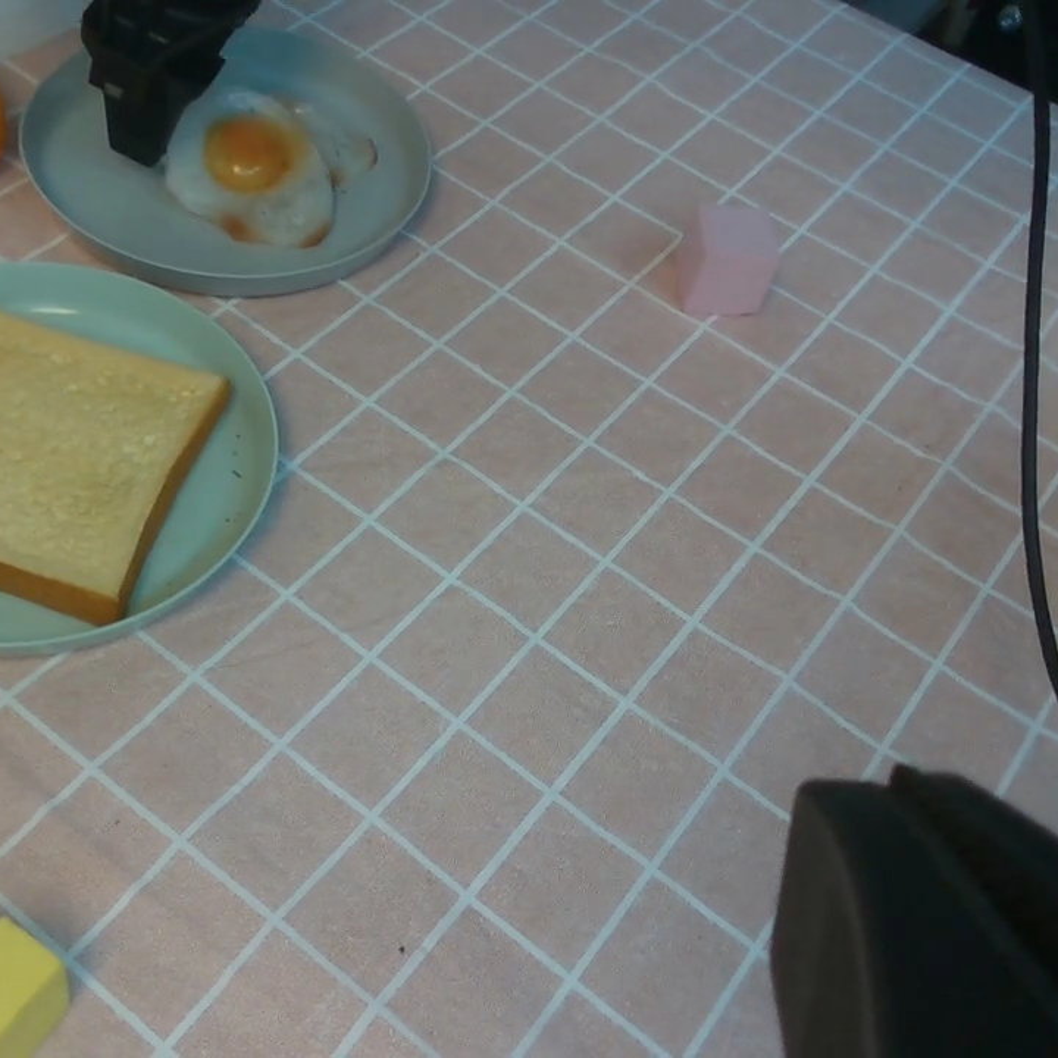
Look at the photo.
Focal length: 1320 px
Suppose the pink cube at (x=726, y=254) and the orange yolk swapped spots. In the image, which side of the pink cube at (x=726, y=254) would the orange yolk then be on: right or left? Answer: right
If a cover slid in from the right edge of the image, would the orange yolk be hidden after or before the pink cube at (x=726, y=254)? Answer: after
